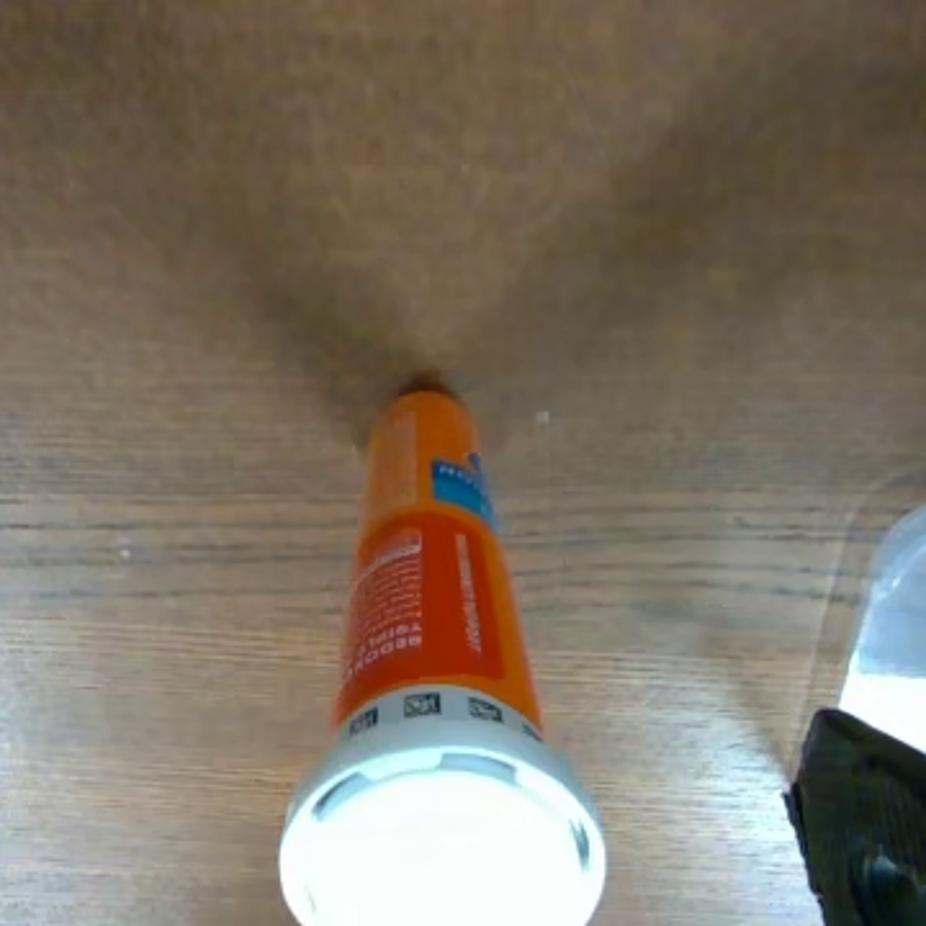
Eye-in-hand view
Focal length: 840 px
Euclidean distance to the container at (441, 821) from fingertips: 1.2 cm
